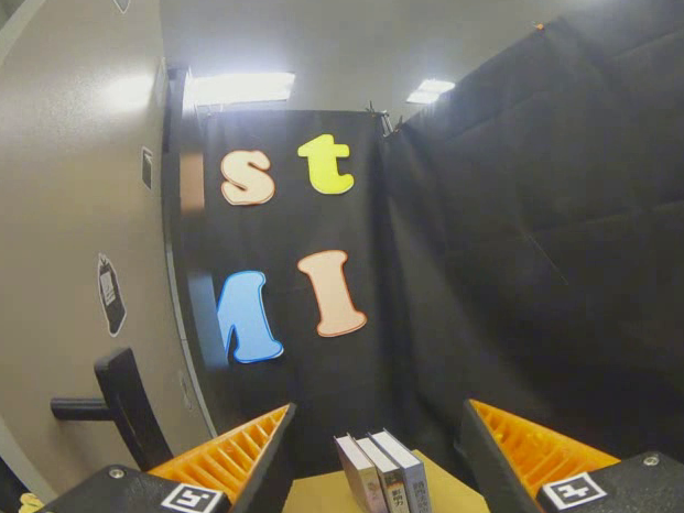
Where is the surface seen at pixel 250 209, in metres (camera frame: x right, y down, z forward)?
(-0.310, -0.178, 1.180)

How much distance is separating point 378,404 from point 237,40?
2.661m

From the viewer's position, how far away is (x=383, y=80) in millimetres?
2860

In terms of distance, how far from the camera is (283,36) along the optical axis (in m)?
2.100

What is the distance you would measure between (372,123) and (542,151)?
876 mm

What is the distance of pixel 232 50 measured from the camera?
7.138ft

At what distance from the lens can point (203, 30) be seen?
1.861 meters

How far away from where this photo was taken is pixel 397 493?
467 mm

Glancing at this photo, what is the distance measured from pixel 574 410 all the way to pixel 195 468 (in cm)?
84.0

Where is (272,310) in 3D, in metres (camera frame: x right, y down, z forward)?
(-0.219, 0.194, 1.105)

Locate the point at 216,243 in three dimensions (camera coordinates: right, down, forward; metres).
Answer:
(-0.409, -0.046, 1.123)

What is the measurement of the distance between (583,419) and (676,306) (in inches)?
14.66

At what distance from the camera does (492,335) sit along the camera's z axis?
876mm

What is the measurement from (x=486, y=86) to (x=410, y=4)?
5.487 ft

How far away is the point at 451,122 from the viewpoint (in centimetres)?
99.1

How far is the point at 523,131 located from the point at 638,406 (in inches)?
29.43

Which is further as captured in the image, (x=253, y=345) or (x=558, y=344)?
(x=253, y=345)

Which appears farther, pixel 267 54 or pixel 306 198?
pixel 267 54

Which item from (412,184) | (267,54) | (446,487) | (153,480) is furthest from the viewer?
(267,54)

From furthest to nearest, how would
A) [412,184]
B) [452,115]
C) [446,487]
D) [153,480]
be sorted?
[412,184]
[452,115]
[446,487]
[153,480]

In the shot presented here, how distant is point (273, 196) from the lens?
1210mm

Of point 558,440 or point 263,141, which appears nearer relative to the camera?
point 558,440

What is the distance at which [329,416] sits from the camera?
3.462 feet
